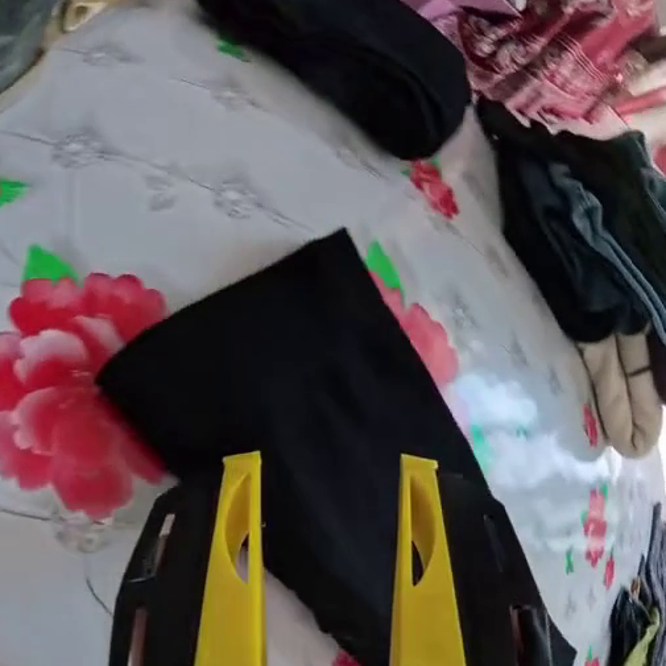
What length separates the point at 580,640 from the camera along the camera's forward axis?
399 mm

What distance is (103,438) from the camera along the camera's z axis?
0.17 m

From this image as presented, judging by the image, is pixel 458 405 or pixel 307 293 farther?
pixel 458 405

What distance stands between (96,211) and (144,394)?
128 mm

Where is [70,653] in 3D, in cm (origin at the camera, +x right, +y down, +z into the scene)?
(-14.1, 14.7, 11.0)

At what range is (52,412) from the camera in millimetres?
159

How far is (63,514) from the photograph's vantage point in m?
0.14

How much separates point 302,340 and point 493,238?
37.3 centimetres

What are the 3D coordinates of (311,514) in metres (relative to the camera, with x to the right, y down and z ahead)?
(-0.013, 0.102, 0.193)

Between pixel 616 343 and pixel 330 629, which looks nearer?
pixel 330 629

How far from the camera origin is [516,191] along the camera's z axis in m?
0.53

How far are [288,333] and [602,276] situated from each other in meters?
0.47

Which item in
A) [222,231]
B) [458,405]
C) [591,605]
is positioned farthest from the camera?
[591,605]

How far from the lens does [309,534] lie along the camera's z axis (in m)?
0.19

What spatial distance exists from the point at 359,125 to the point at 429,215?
123 millimetres

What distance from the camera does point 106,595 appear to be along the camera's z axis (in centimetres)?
13.6

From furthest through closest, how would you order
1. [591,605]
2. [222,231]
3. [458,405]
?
[591,605] > [458,405] > [222,231]

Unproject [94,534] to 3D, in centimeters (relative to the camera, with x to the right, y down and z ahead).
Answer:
(-12.5, 9.3, 14.6)

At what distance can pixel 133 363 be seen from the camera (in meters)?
0.18

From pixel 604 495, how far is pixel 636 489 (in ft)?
1.07

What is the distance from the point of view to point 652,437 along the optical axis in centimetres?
55.0

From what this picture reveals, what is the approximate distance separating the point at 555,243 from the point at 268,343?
43.5 centimetres

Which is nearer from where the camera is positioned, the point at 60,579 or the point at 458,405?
the point at 60,579
